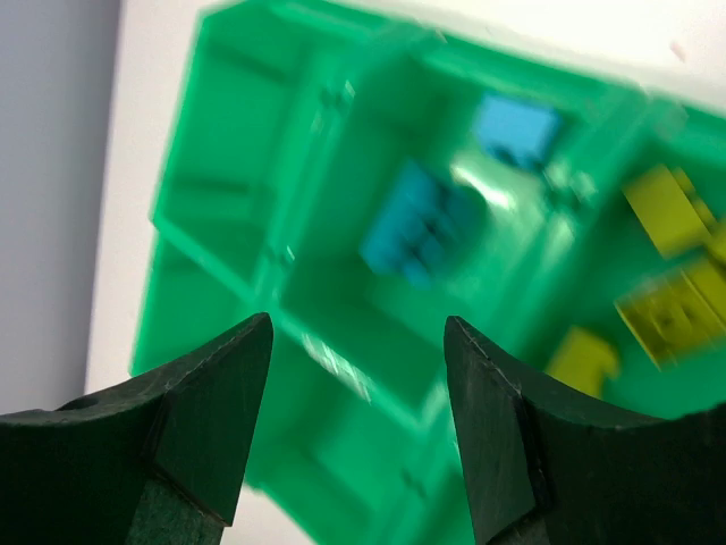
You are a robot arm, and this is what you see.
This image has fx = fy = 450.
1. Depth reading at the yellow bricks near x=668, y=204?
19 cm
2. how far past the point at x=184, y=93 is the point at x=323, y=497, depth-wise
5 cm
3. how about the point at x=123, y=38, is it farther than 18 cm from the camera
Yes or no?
yes
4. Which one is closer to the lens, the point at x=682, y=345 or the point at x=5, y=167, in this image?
the point at x=682, y=345
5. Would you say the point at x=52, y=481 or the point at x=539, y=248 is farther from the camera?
the point at x=539, y=248
